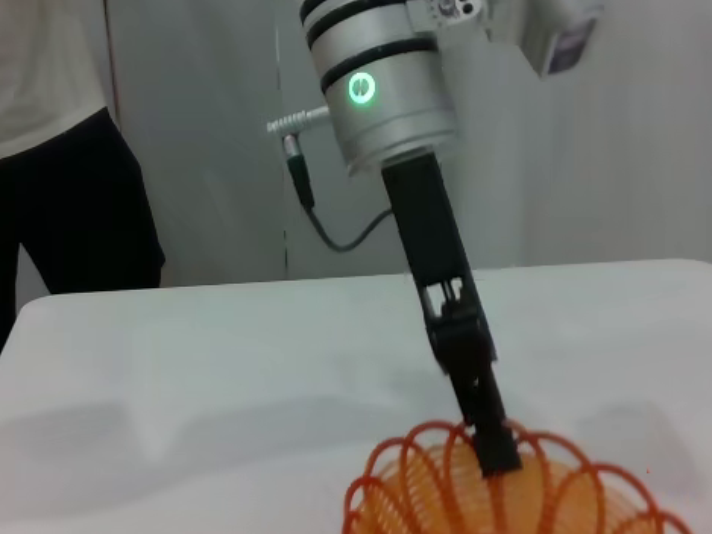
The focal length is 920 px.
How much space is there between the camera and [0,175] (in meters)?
1.083

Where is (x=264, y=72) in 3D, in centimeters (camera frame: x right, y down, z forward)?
(-19.7, -42.2, 197.8)

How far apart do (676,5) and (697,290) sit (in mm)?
501

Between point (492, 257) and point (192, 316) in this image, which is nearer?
point (192, 316)

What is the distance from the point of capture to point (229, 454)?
0.513 metres

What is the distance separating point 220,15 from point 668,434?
61.92 inches

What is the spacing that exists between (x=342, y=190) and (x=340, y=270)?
0.650ft

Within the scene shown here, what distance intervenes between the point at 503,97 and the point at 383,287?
102.6 cm

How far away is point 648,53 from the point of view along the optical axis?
3.948ft

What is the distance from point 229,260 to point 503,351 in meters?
1.485

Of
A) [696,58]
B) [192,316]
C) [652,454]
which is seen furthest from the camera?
[696,58]

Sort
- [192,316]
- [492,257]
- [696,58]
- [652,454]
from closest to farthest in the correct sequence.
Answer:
[652,454] < [192,316] < [696,58] < [492,257]

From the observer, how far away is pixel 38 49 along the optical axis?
1061mm

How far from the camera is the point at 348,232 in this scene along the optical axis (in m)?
2.137

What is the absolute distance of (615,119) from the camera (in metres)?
1.298

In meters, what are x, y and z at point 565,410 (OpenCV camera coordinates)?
(0.129, 0.089, 0.576)

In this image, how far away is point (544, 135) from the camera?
5.032ft

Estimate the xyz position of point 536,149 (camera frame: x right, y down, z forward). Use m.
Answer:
(0.305, -0.200, 1.572)

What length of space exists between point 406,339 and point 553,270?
20.5 centimetres

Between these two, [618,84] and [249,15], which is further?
[249,15]

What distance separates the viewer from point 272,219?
81.70 inches

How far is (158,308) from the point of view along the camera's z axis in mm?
708
